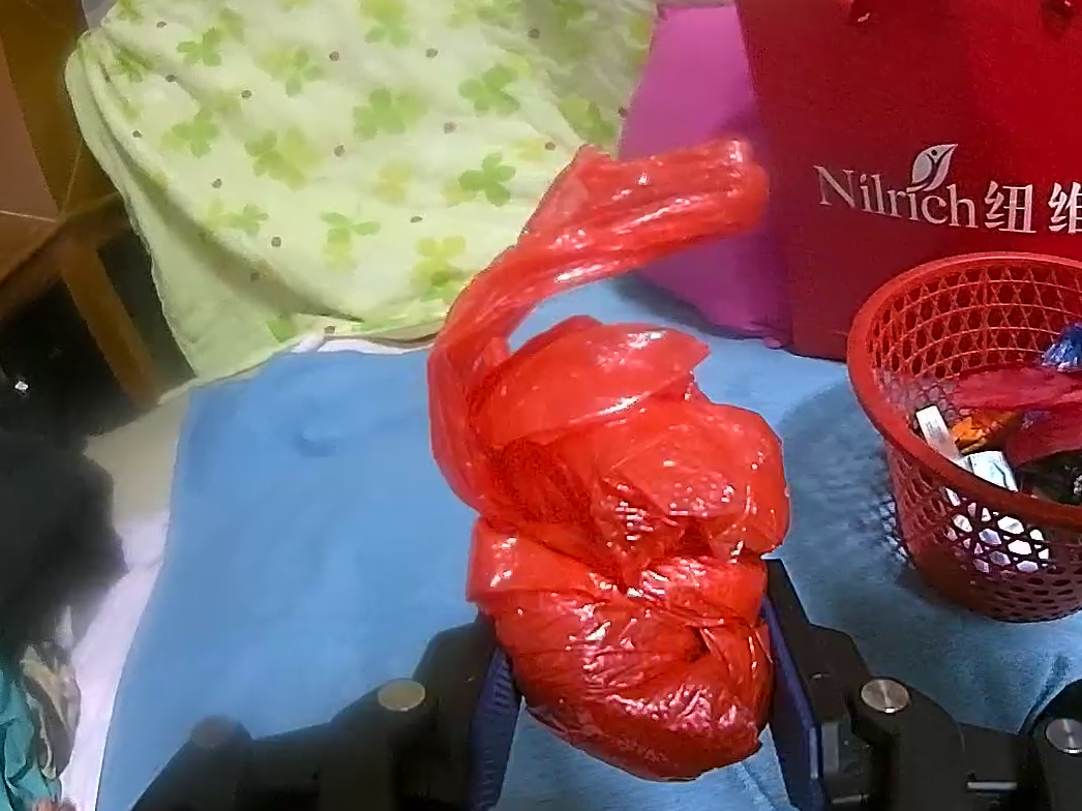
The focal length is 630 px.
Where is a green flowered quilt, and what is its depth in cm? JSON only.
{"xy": [333, 93], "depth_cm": 91.2}
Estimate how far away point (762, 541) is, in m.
0.096
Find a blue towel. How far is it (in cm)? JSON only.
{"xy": [316, 561], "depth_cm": 52.4}
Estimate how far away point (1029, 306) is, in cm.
36.9
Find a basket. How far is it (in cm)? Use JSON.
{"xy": [1011, 556], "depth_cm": 25.7}
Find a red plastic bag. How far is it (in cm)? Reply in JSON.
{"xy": [632, 505], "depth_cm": 8.3}
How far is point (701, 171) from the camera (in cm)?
10.0
